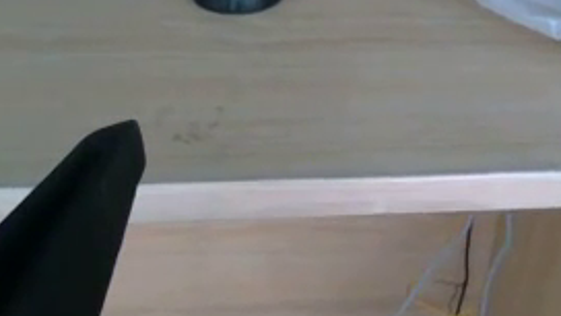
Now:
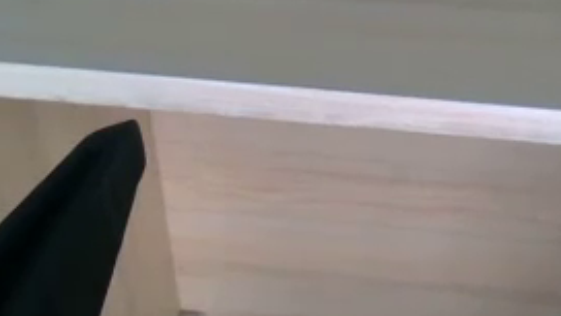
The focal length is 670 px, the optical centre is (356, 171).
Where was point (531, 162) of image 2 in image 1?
hidden
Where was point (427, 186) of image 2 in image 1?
hidden
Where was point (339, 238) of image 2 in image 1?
[147, 270]
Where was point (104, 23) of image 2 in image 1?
out of view
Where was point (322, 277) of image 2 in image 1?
[141, 311]
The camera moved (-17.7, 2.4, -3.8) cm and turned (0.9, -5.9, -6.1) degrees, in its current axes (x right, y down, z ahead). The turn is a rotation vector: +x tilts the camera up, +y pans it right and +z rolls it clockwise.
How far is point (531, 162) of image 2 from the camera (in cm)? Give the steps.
Same point in image 1: hidden, so can't triangulate
Depth by eye ≈ 85.9 cm
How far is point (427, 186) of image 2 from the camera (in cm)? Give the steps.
Same point in image 1: hidden, so can't triangulate
Depth by eye ≈ 89.5 cm
